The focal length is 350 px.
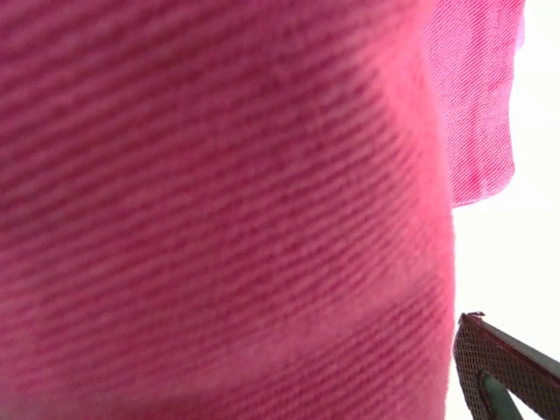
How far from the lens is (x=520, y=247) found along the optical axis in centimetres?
34.8

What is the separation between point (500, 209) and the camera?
28.6cm

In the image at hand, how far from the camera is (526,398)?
0.221ft

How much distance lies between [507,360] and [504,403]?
0.053ft

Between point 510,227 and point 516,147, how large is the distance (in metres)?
0.079

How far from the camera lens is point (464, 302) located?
27.8 cm

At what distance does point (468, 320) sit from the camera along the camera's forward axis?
3.45 inches

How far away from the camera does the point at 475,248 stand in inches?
10.54

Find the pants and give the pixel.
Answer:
[220, 175]

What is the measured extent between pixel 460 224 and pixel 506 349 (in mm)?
183

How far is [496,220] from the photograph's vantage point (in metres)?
0.284

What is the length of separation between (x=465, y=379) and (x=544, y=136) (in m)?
0.319

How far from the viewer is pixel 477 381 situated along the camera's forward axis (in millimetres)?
83

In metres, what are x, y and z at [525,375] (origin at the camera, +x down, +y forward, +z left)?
(0.032, 0.067, -0.048)

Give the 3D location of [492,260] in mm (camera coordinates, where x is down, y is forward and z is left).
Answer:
(43, 301, -184)
